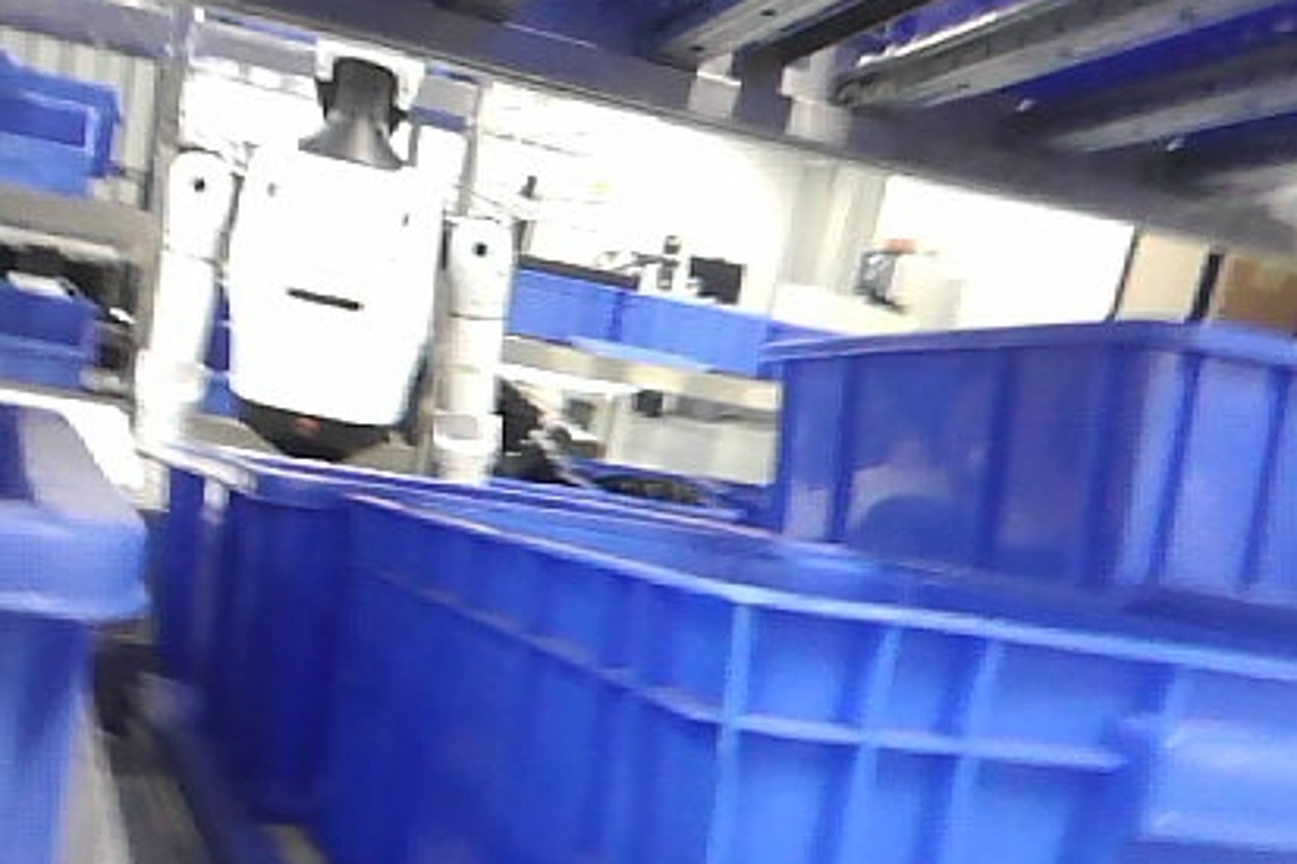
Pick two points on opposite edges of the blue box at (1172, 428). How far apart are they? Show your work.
Physical size ≈ 15.3 cm
Opposite edges: (1156, 586), (1184, 324)
Apparent size = √((1184 − 1156)² + (586 − 324)²) = 263 px
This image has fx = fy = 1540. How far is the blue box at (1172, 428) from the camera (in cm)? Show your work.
Distance = focal length × physical size ÷ apparent size = 1540 × 15.3 ÷ 263 = 89.6 cm
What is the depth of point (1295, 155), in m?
1.01
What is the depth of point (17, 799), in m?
0.26
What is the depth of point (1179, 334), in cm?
86.7
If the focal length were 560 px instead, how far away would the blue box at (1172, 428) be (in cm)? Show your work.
Distance = focal length × physical size ÷ apparent size = 560 × 15.3 ÷ 263 = 32.6 cm
